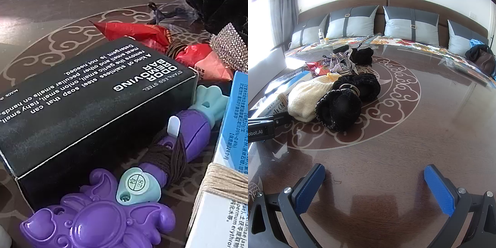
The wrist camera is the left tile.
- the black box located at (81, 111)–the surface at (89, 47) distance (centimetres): 13
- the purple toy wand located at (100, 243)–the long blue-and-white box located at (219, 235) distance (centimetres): 4
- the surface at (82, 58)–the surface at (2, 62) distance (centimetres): 11
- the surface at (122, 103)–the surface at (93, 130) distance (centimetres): 2
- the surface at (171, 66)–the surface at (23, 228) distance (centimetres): 11
